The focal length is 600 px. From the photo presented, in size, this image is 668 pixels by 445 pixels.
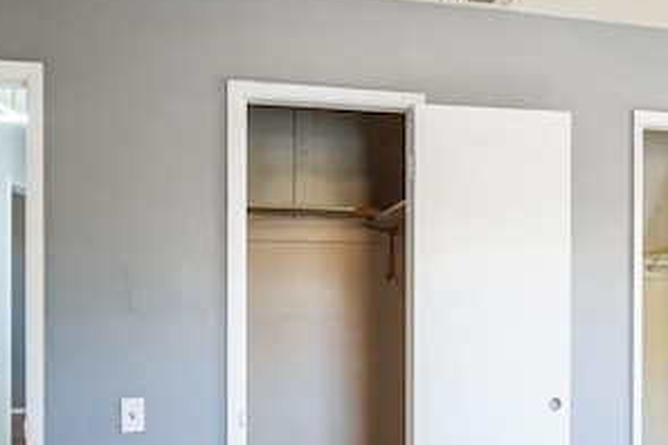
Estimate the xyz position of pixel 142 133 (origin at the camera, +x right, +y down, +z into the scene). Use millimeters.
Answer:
(-671, -299, 2259)

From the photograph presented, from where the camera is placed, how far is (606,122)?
257 cm

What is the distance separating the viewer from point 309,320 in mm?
3398

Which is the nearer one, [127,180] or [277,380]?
[127,180]

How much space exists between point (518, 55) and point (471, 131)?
0.48 metres

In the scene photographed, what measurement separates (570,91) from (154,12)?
167 cm

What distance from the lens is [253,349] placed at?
3.32 m

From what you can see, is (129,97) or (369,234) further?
(369,234)

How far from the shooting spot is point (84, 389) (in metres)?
2.11

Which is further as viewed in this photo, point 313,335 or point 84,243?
point 313,335

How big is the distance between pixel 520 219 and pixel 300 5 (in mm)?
1172

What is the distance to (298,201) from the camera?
3448 millimetres

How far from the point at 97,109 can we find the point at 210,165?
423 millimetres

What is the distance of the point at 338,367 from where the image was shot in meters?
3.39

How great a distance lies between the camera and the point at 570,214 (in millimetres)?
2384

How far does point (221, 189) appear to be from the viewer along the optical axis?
226 cm

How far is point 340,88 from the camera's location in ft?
7.85

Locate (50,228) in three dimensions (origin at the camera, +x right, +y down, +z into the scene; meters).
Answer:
(-0.97, 0.04, 2.17)

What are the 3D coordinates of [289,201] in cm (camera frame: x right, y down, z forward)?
(-24, -10, 344)

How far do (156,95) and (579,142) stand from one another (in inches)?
67.1

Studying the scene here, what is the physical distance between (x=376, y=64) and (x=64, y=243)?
1338 millimetres
